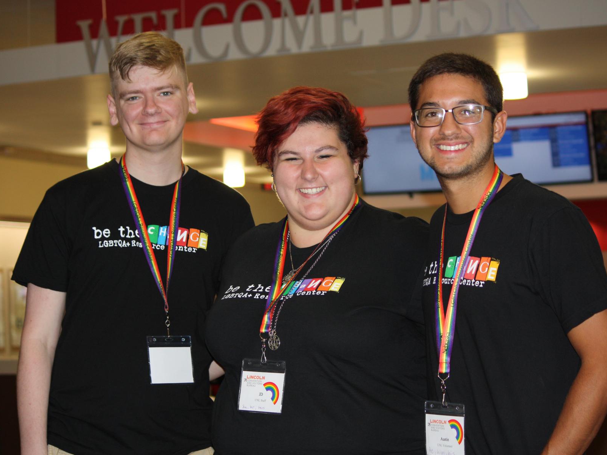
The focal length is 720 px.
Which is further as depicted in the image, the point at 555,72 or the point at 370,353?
the point at 555,72

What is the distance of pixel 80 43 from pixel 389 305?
160 inches

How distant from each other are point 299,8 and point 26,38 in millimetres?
3775

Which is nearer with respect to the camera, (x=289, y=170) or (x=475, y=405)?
(x=475, y=405)

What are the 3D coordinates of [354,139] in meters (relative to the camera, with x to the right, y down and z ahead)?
(0.15, -0.25, 2.06)

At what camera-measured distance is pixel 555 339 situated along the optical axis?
166cm

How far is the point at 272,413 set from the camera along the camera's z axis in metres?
1.83

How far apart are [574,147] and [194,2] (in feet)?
12.0

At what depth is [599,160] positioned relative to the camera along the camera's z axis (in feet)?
21.9

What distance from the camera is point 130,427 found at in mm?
1974

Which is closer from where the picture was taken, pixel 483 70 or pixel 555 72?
pixel 483 70

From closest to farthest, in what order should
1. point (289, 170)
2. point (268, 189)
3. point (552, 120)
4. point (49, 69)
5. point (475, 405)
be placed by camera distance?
point (475, 405) < point (289, 170) < point (49, 69) < point (552, 120) < point (268, 189)

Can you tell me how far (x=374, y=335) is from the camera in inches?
71.0

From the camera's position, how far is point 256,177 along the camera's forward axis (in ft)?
37.5

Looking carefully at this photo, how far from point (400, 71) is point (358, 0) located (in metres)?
0.64

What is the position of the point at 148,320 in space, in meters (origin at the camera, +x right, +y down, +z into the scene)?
(-0.44, 0.26, 2.05)

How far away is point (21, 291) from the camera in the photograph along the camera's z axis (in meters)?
7.85

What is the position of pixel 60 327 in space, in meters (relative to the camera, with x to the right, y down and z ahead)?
(-0.72, 0.30, 2.14)

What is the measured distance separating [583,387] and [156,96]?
139 centimetres

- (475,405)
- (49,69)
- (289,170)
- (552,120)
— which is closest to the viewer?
(475,405)

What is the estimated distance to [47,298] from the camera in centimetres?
203

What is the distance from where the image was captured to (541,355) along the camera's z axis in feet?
5.42

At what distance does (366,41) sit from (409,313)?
297 centimetres
